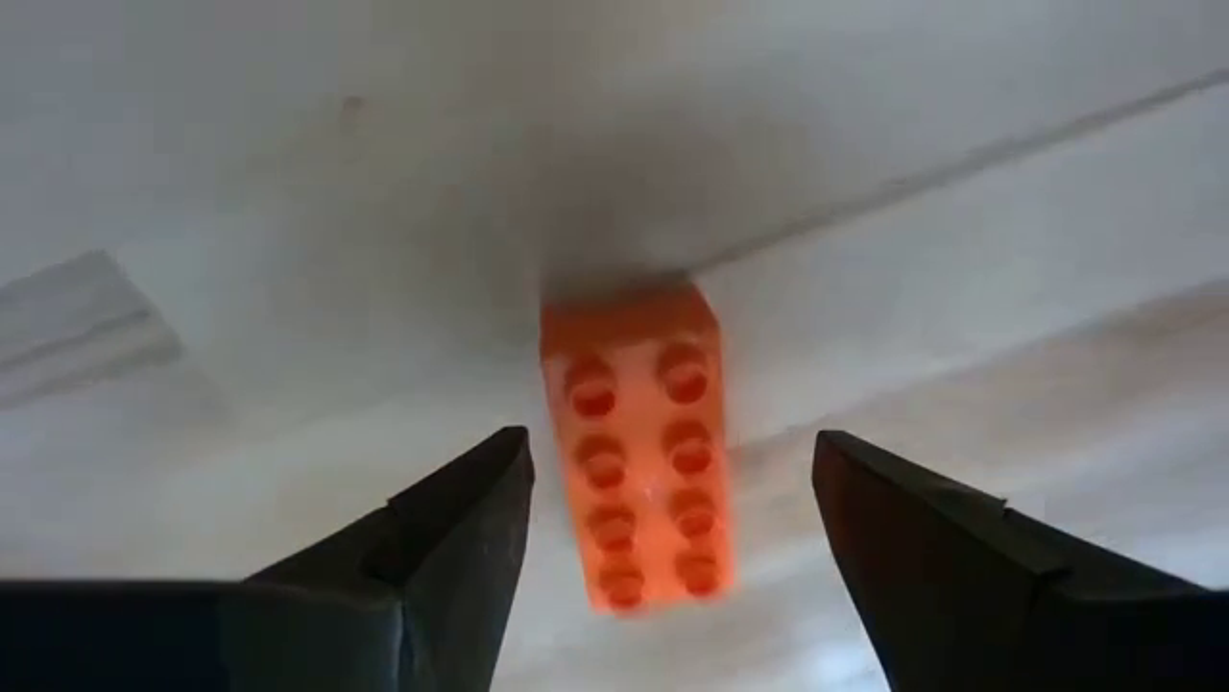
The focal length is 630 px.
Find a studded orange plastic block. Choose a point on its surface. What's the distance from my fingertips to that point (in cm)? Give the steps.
Where the fingertips would meet: at (685, 457), depth ≈ 10.9 cm
Studded orange plastic block: at (634, 348), depth ≈ 10.7 cm
Forward = object depth − fingertip depth = 10.7 − 10.9 = -0.2 cm
Right of the fingertips ≈ -0.9 cm
Down from the fingertips ≈ -1.9 cm
Straight-line distance = √(forward² + right² + down²) = √((-0.2)² + (-0.9)² + (-1.9)²) = 2.1 cm
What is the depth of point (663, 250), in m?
0.12
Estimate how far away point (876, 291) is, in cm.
13.1
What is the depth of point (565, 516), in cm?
15.1
